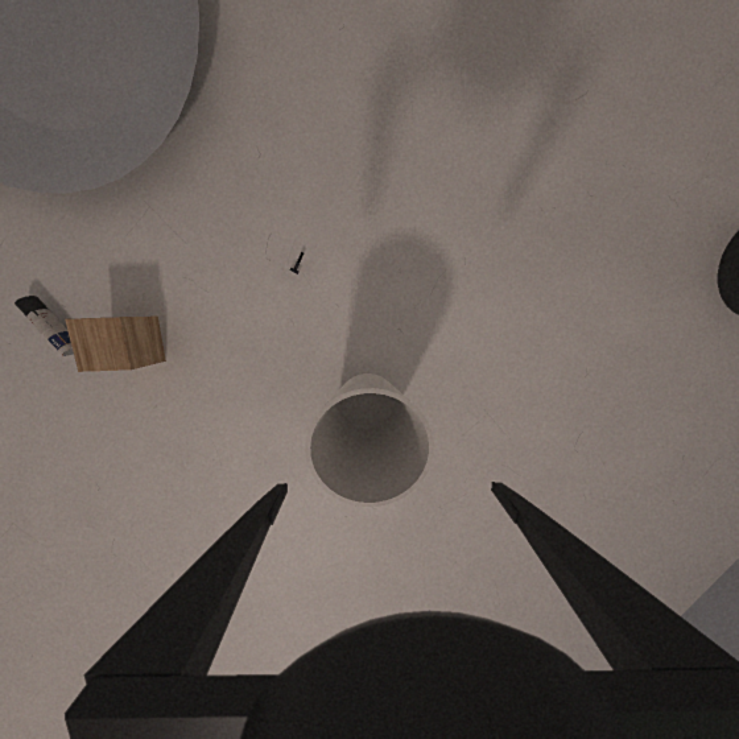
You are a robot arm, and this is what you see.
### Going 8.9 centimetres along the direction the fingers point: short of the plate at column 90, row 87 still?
yep

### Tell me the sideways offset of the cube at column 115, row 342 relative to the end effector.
left: 19.2 centimetres

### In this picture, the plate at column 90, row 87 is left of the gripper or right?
left

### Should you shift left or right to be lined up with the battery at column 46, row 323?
left

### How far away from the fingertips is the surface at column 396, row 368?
about 13.8 centimetres

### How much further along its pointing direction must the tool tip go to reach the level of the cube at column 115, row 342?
about 9.2 centimetres

